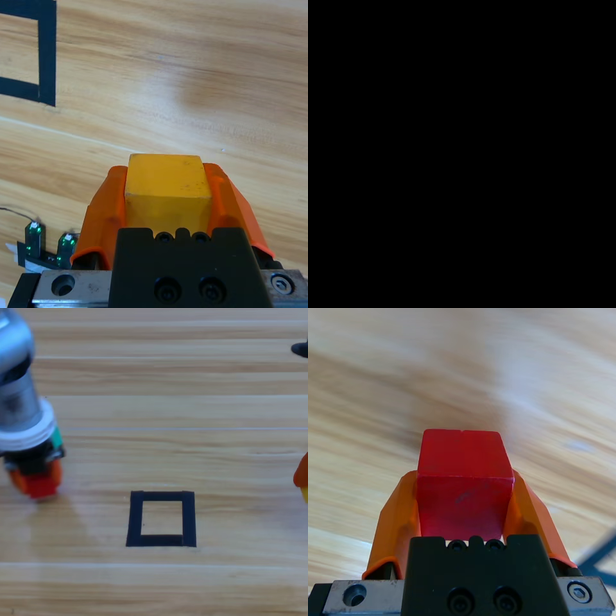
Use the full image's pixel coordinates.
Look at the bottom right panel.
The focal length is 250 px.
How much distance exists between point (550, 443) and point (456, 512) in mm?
82

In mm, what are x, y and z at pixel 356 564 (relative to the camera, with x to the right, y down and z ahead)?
(-97, 95, 225)

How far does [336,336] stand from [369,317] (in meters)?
0.020

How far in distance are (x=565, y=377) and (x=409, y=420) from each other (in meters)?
0.089

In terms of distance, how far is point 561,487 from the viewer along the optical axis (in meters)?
0.181

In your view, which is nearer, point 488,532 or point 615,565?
point 488,532

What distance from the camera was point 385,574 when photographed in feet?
0.263

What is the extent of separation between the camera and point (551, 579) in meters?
0.068

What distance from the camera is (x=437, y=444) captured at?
0.391ft

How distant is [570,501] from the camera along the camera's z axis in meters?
0.189

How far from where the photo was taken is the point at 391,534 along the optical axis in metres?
0.091

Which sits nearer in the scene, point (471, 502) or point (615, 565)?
point (471, 502)

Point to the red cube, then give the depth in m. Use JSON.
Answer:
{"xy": [460, 484], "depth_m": 0.105}

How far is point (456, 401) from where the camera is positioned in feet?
0.471

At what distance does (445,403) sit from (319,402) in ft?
0.239

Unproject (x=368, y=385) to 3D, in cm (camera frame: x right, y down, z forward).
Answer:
(-5.2, -4.2, 13.6)

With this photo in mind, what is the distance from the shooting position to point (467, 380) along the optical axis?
137 mm

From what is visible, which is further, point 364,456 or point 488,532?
point 364,456
